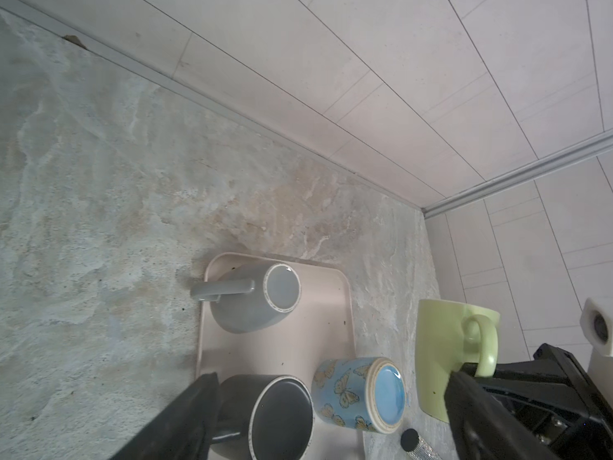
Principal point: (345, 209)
camera frame (x right, y down, z forward): where is the blue mug relative to the fingertip point, in millimeters?
(31, 143, 268)
